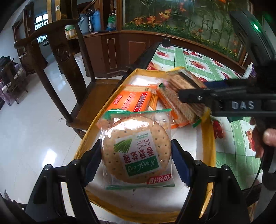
How far into the scene is the orange cracker packs seen at (133, 100), counting from the camera?
Answer:
~17.0cm
How far from the camera would you say the dark wooden chair seen at (65, 57) is?
Answer:
~39.2cm
How far does the surface at (53, 104) lie from the point of view of this shot?
Answer:
~121.8cm
Out of the surface at (164, 57) and the yellow-rimmed tray seen at (209, 137), which one is the farther away?
Answer:
the surface at (164, 57)
How far is the surface at (134, 203) from me, looking through this camera?
Answer:
~11.1cm
Work out how far the surface at (69, 102) is from the camera's viewpoint.
Answer:
~124.1cm
Distance between the orange cracker packs seen at (133, 100) and the dark wooden chair seen at (65, 57) please
Answer:
~49.7cm
